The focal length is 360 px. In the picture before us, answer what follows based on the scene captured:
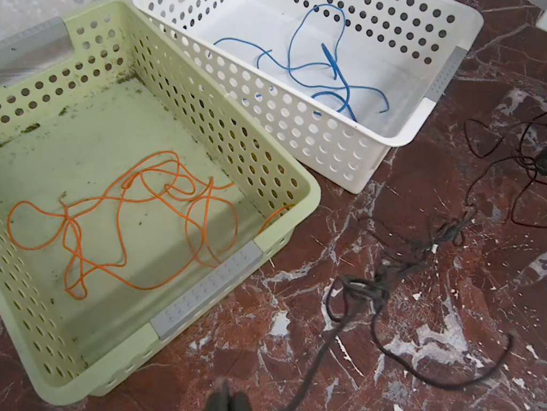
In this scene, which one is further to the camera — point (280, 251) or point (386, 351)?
point (280, 251)

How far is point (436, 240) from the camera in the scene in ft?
1.153

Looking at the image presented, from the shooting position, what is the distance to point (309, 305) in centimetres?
30.6

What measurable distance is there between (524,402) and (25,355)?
1.125 ft

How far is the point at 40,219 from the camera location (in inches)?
12.14

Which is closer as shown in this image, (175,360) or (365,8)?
(175,360)

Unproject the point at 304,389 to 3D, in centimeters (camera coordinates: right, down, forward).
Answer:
(2.2, 12.9, 27.4)

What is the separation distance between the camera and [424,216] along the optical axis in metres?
0.363

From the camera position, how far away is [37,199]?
31.9 centimetres

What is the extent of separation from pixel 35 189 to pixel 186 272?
17.0cm

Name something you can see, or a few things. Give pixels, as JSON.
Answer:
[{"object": "loose orange cable", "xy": [128, 221]}, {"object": "blue cable", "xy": [324, 65]}]

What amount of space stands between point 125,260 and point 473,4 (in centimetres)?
57.1

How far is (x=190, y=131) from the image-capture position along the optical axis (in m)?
0.375

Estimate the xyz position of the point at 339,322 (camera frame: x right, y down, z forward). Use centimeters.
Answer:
(5.1, 8.9, 30.3)

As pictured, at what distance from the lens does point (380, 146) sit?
30.1cm

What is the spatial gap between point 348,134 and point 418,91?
17.6cm

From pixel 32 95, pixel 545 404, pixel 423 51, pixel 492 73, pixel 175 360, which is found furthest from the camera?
pixel 492 73

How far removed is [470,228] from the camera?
1.191 feet
